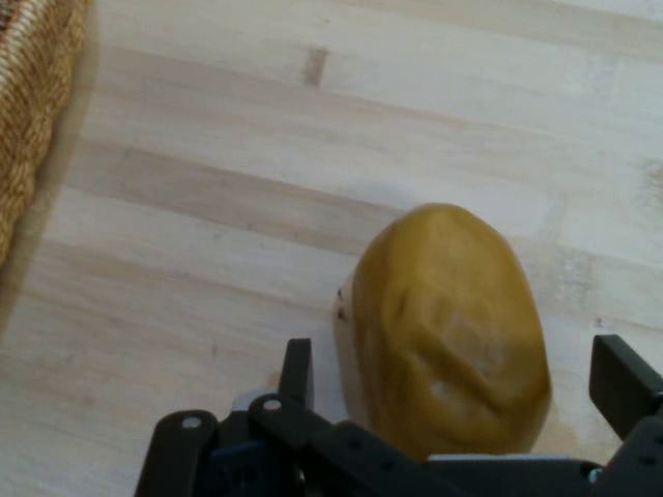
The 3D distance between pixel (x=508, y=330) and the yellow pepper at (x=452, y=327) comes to 1.6 centimeters.
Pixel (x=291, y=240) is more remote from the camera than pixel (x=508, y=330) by 7.2 centimeters.
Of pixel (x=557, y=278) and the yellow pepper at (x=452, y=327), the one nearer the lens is the yellow pepper at (x=452, y=327).
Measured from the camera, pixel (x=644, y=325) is 23.2 centimeters away.
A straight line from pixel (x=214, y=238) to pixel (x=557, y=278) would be 13.5 centimeters long.
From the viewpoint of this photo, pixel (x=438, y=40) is 28.4 centimeters away.
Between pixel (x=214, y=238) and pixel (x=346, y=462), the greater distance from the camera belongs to pixel (x=214, y=238).
